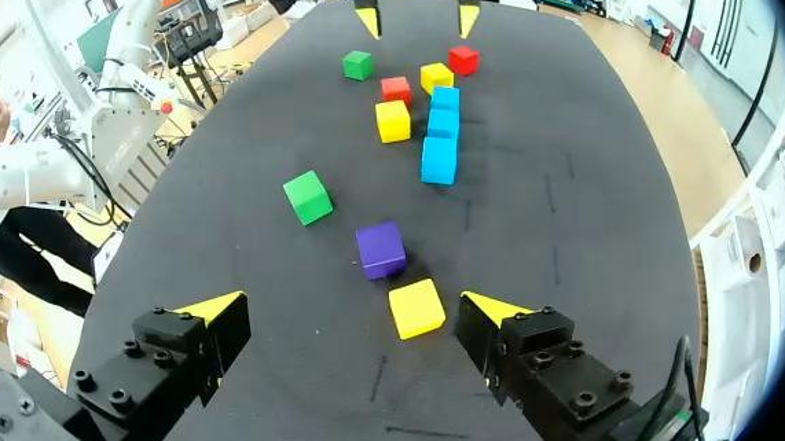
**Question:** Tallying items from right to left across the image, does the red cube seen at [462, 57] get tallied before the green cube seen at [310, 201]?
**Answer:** yes

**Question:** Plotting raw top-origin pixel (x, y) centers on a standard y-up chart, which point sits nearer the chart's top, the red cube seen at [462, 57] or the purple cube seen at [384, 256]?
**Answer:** the purple cube

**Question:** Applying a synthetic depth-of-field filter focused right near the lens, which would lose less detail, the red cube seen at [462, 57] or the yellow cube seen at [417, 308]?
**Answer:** the yellow cube

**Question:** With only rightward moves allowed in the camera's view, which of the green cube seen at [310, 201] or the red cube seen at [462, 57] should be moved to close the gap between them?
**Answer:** the green cube

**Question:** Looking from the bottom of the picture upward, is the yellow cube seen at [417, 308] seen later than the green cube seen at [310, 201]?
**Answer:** no

